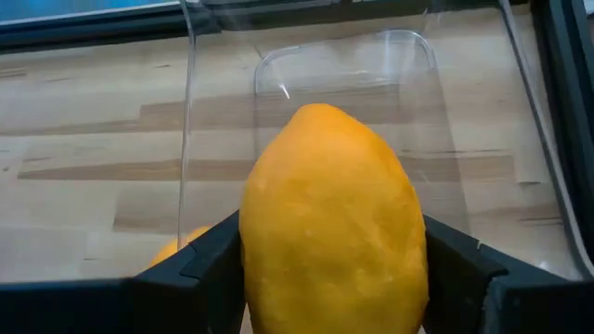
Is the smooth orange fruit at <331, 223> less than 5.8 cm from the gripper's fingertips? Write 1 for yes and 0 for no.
1

